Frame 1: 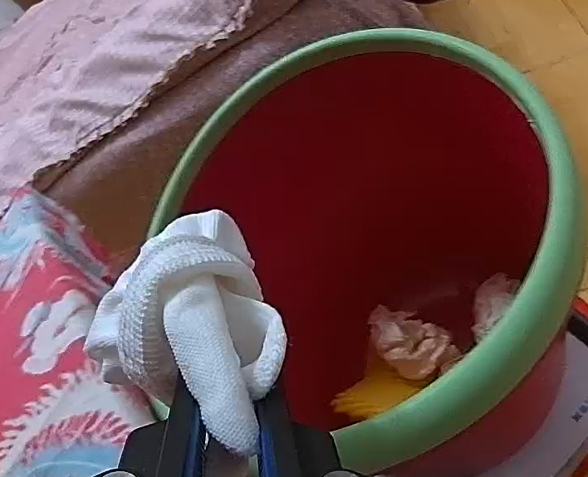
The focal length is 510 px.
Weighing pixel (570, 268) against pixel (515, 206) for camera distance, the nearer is pixel (570, 268).
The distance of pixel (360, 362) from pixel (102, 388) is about 26.5cm.
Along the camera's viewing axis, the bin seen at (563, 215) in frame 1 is 17.0cm out.
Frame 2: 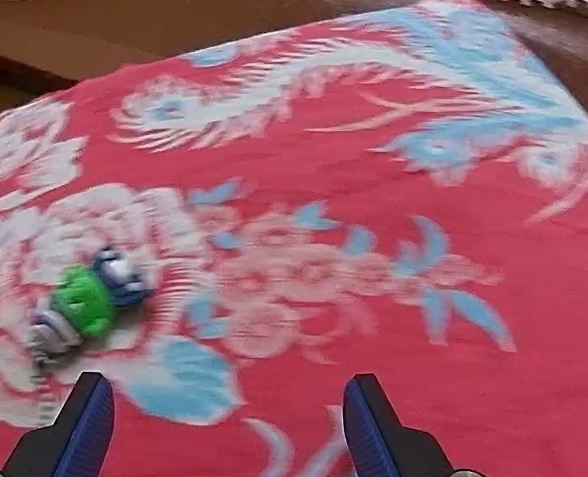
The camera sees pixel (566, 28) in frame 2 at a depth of 43.6cm.
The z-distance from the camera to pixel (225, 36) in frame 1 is 58.0cm.
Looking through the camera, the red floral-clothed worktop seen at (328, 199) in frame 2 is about 19.1cm away.
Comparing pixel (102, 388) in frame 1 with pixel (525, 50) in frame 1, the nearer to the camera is pixel (102, 388) in frame 1.
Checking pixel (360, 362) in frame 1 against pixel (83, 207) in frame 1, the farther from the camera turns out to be pixel (83, 207) in frame 1.
